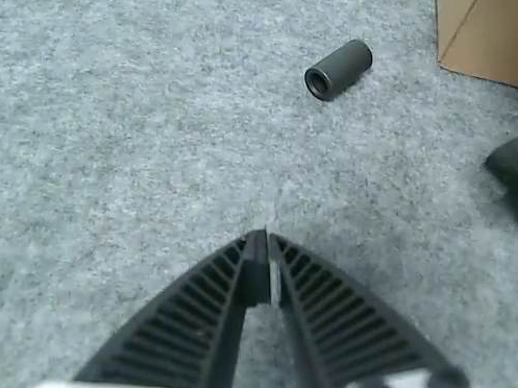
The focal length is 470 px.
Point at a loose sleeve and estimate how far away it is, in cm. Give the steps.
Pixel: (339, 69)
Edges: (310, 91), (369, 50)
Size in the image = √((369 - 310)² + (91 - 50)²) = 72 px
Real size ≈ 3.2 cm
Depth = focal length × real size / size in the image = 470 × 3.2 / 72 = 20.9 cm
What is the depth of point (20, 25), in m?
0.18
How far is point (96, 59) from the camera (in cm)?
18.3
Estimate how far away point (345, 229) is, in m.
0.17
